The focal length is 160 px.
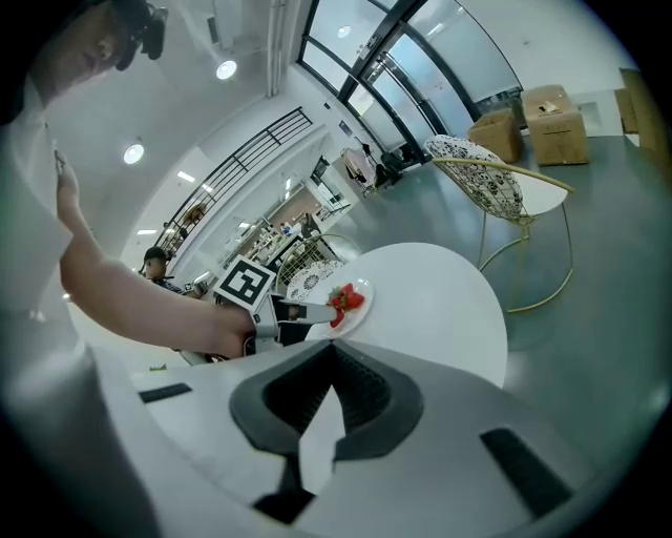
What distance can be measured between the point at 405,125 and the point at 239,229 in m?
5.036

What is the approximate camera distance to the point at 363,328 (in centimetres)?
25.5

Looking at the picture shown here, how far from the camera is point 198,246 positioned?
3.689 meters

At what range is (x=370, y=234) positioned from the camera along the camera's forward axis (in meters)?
2.634

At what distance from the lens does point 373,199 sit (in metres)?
3.909

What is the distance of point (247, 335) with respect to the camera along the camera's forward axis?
0.591 ft

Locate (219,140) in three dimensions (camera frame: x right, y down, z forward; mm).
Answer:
(-3321, -3603, 3274)

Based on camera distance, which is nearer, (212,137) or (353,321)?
(353,321)

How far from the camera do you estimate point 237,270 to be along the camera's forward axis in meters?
0.203

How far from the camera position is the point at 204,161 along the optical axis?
10.827 feet

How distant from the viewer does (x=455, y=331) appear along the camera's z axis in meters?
0.151

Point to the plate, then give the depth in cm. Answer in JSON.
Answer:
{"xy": [364, 302], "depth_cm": 29.3}

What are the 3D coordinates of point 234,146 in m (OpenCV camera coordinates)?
(-2.887, -3.408, 3.493)

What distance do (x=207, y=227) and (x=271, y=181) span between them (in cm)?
227.9

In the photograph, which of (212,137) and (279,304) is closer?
(279,304)

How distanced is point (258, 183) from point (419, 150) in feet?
13.574

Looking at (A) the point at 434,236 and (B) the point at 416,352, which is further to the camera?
(A) the point at 434,236

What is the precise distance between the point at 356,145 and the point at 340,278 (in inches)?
183.15
